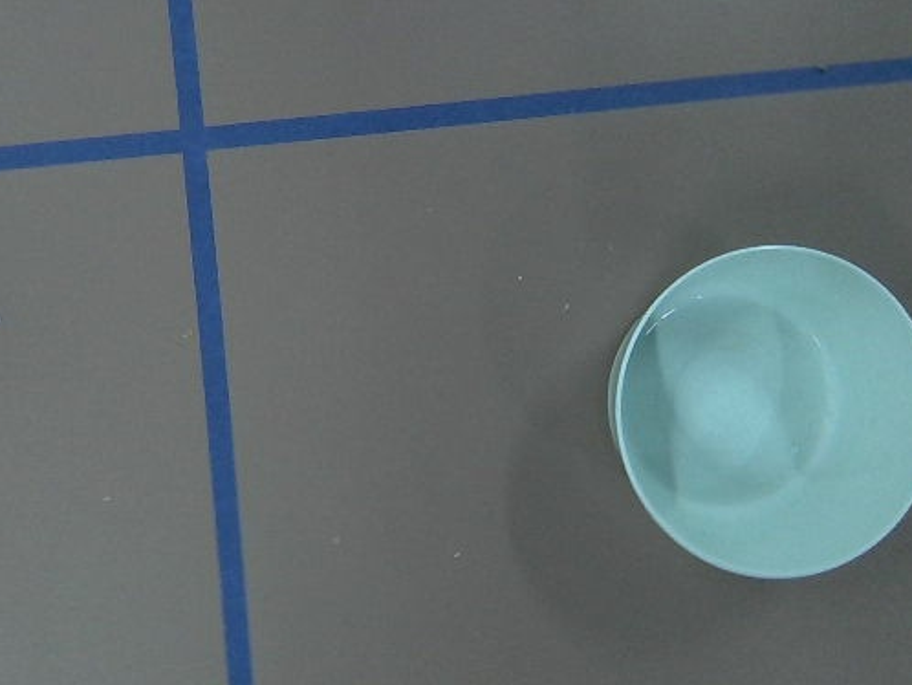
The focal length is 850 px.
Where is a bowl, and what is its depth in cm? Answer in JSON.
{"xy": [773, 389], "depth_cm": 35.9}
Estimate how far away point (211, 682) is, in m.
0.35
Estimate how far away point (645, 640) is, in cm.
36.0
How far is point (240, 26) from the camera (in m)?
0.36
